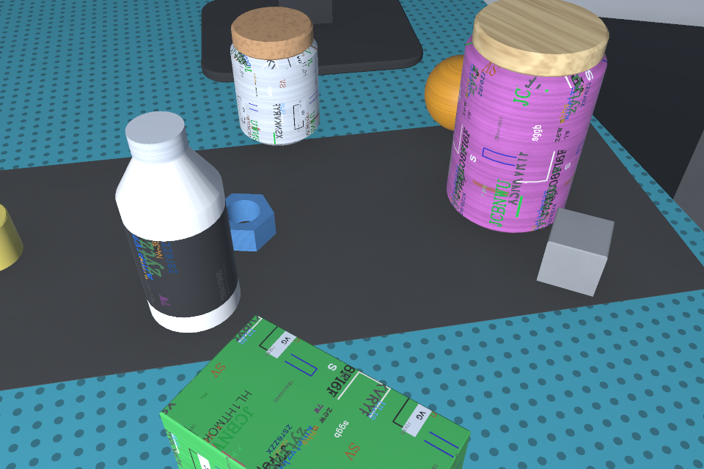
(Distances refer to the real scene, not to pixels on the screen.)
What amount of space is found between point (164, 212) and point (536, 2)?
0.273 m

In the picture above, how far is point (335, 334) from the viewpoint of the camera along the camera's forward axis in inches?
16.27

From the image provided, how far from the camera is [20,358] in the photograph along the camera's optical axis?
1.308ft

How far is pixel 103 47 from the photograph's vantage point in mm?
681

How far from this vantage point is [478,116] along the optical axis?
1.400 ft

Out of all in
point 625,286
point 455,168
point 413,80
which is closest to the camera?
point 625,286

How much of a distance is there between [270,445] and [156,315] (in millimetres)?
164

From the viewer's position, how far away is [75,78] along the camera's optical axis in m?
0.636

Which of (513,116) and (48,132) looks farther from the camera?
(48,132)

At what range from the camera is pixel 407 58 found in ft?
2.127

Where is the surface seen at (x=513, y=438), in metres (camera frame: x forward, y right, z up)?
(0.363, 0.089, -0.112)

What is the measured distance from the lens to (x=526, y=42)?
0.393 meters

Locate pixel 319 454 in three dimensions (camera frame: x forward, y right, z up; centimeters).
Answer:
(27.7, -1.4, -9.2)

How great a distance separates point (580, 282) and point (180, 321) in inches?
10.11

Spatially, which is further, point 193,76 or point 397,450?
point 193,76

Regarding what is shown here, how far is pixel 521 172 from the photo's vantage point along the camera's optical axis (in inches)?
17.17

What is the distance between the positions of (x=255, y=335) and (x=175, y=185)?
92mm
